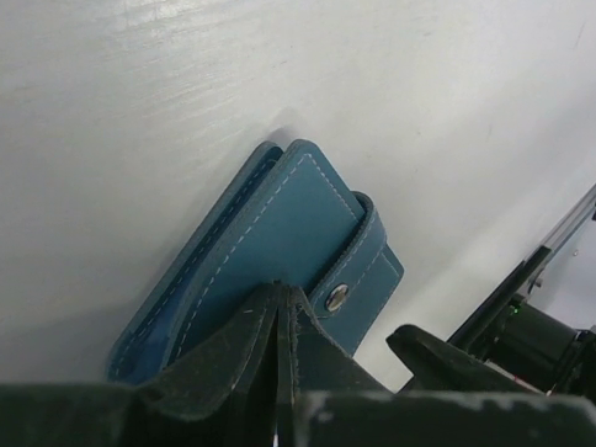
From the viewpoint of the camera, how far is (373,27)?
0.147 meters

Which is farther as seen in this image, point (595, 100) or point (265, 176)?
point (595, 100)

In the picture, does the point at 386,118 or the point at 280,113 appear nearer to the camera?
the point at 280,113

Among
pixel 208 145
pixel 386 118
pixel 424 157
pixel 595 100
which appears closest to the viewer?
pixel 208 145

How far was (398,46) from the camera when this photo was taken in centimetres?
16.1

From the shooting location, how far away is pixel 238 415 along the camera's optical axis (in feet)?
0.215

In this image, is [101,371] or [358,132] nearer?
[101,371]

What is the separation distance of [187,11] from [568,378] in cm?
42.8

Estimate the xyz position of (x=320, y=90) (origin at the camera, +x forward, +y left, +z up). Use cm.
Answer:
(14.2, -0.6, 3.5)

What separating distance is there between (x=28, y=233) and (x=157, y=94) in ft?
0.116

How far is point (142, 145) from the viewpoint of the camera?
10.7 cm

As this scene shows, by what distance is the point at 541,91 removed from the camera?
28.8cm

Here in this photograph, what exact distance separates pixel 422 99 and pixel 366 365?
14.6 centimetres

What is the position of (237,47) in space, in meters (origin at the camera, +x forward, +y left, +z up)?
(0.114, 0.013, 0.037)

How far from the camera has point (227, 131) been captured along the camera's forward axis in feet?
0.403

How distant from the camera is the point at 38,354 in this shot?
11.1 centimetres

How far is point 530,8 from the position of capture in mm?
224

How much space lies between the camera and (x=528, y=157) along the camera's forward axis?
32.9 centimetres

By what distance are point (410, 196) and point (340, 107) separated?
0.078m

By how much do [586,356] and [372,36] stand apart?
0.369 metres

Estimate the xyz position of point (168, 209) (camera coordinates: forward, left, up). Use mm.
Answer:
(120, 29, 3)

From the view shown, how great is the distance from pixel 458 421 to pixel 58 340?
0.102 m

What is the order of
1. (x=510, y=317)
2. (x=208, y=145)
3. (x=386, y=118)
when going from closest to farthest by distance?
1. (x=208, y=145)
2. (x=386, y=118)
3. (x=510, y=317)
